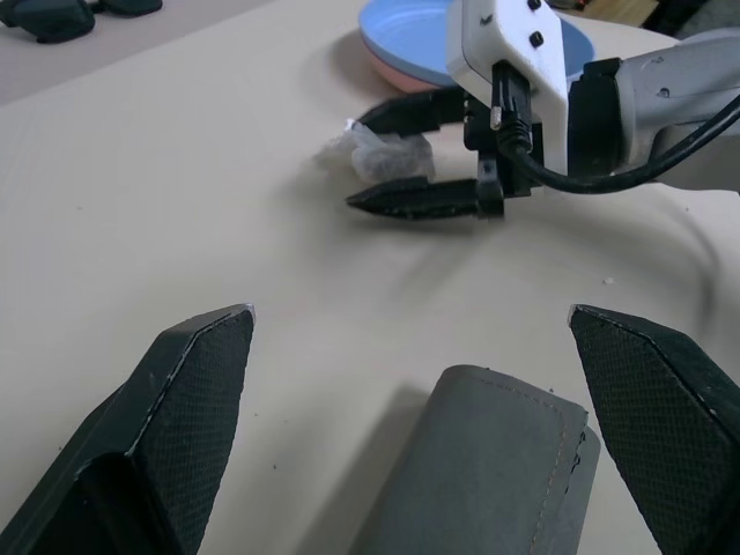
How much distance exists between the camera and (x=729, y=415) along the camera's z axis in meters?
0.06

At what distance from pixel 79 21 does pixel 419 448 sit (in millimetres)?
463

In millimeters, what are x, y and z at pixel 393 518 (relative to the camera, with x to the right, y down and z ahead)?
(8, 73, 140)

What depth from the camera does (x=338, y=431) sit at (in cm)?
18.1

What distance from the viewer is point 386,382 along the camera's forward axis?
197mm

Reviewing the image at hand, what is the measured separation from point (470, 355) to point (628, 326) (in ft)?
0.42

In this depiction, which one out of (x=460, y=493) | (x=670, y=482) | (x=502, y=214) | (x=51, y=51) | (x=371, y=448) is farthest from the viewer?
(x=51, y=51)

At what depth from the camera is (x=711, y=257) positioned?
26.8 centimetres

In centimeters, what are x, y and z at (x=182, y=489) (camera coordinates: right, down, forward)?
(-2.7, 3.0, 6.6)

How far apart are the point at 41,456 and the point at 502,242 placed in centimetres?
23.4

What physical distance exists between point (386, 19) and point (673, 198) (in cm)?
28.2

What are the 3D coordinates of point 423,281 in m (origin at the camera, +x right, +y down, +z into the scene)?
(0.028, 0.000, 0.237)

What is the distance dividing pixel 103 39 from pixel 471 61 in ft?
1.26

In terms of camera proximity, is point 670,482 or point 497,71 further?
point 497,71

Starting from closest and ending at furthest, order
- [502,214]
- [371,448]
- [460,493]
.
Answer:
1. [460,493]
2. [371,448]
3. [502,214]

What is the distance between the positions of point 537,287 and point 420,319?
0.223 feet

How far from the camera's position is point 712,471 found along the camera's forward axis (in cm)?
6.0

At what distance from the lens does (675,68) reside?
0.669 ft

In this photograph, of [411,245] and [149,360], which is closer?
[149,360]

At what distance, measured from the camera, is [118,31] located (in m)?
0.42

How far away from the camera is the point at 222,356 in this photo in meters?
0.09

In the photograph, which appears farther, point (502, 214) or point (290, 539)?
point (502, 214)

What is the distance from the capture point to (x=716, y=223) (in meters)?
0.29
